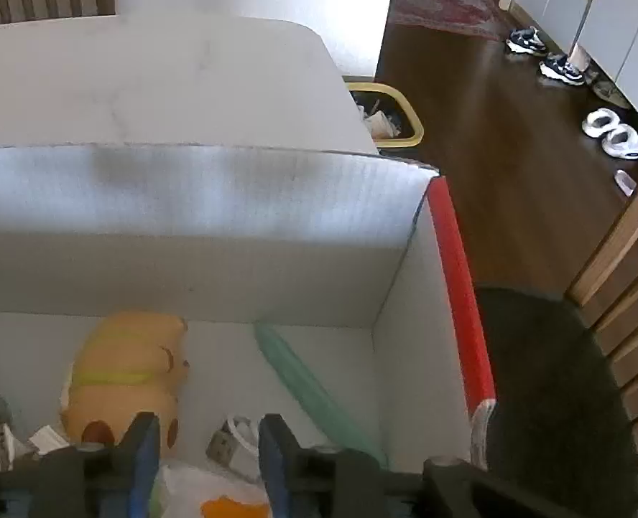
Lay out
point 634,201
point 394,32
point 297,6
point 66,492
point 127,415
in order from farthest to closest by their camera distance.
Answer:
point 394,32 > point 297,6 > point 634,201 > point 127,415 > point 66,492

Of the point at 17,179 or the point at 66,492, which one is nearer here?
the point at 66,492

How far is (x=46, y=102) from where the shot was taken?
0.37m

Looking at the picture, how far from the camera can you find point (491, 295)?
29.34 inches

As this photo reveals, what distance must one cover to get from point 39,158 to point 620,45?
2328mm

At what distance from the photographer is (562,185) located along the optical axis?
1.71 m

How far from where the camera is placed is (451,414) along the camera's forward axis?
163 millimetres

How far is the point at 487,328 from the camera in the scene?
2.331 feet

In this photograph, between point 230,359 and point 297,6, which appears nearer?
point 230,359

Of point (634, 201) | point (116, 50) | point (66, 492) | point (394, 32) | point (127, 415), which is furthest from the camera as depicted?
point (394, 32)

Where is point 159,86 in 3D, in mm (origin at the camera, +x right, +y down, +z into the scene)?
(-122, -141, 401)

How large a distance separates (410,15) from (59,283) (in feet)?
8.05

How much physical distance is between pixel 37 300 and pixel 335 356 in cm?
15.4

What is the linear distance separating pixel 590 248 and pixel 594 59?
3.434ft

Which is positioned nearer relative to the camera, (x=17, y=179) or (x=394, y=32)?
(x=17, y=179)

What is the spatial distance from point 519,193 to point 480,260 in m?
0.36

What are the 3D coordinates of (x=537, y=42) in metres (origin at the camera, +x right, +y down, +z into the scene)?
(1.085, -1.030, 2.273)

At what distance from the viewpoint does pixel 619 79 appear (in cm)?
189.4

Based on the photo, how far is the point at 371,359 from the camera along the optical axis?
26.9 cm

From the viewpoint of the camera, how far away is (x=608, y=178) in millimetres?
1801

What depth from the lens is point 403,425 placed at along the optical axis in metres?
0.21

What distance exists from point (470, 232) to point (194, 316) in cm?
132.3

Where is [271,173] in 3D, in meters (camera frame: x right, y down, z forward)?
(-0.017, -0.032, 0.199)
